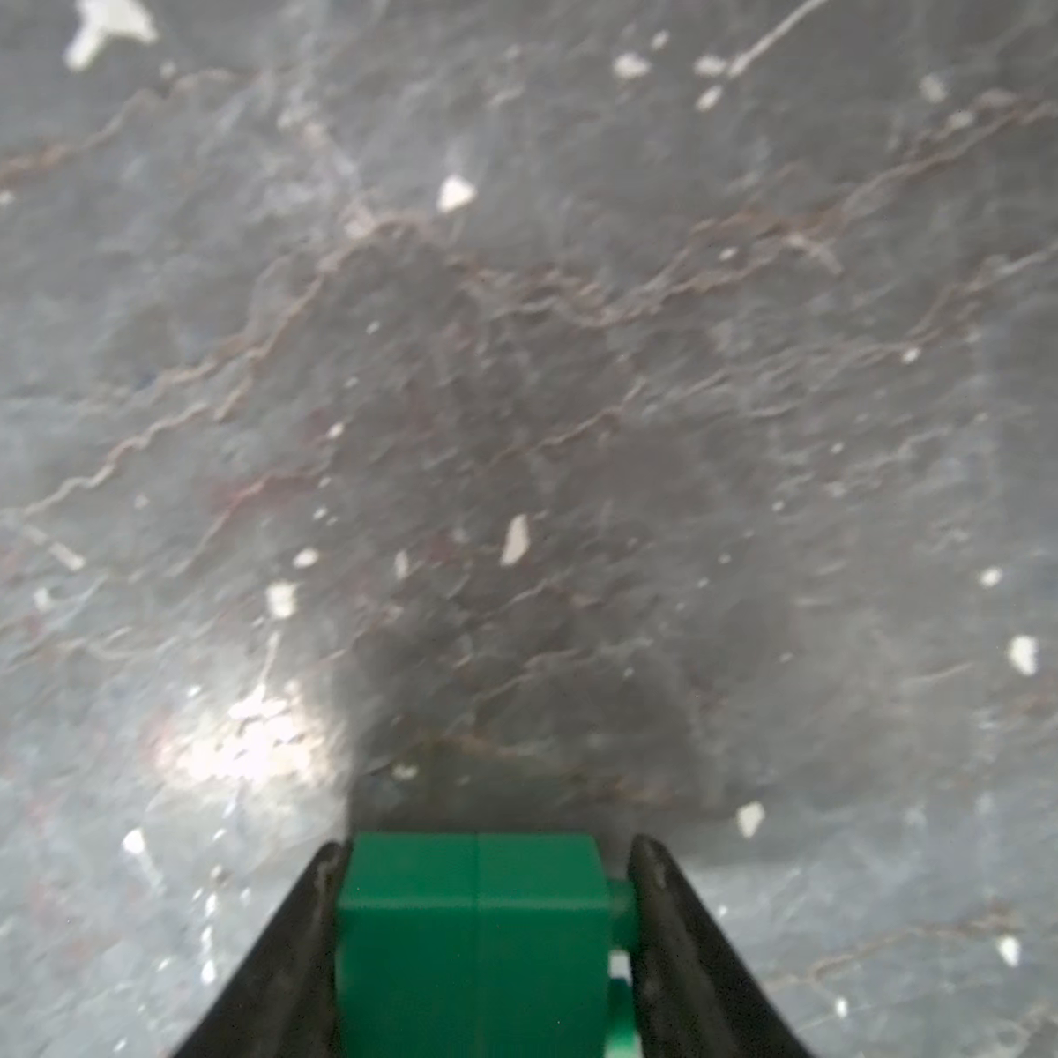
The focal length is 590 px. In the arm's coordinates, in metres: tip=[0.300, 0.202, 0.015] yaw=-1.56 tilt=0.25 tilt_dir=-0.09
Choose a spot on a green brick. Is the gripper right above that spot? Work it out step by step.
Green brick: pixel (476, 924)
Where the gripper would land: (503, 867)
Error right in the image: about -0.004 m
Error up in the image: about 0.004 m
Image right, in the arm's axes = (cos(yaw), sin(yaw)) = (cos(-1.56), sin(-1.56)) = (0.011, -1.000)
Image up, in the arm's axes = (-sin(yaw), cos(yaw)) = (1.000, 0.011)
Move = error right * image right + error up * image up = -0.004 * (0.011, -1.000) + 0.004 * (1.000, 0.011) = (0.004, 0.004) m
Goal = tip + move = (0.300, 0.202) + (0.004, 0.004) = (0.304, 0.206) m
Length of the move = sqrt(0.004^2 + 0.004^2) = 0.006 m
Lined up (within 0.02 m)? 0.006 < 0.02, so yes
